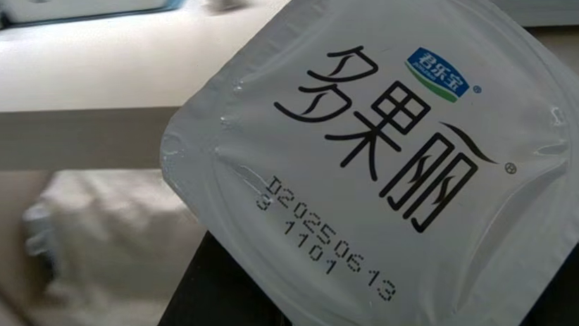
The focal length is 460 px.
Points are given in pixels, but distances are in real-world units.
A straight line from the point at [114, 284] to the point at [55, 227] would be 156 mm long.
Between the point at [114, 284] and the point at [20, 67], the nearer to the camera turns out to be the point at [20, 67].
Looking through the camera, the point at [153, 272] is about 934 mm away.
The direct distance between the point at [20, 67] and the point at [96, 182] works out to 295 mm.
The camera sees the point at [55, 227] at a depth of 937 mm.
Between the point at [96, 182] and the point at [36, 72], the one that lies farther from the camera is the point at [96, 182].
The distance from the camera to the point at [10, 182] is 937 mm.
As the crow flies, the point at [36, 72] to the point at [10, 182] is 361 mm.
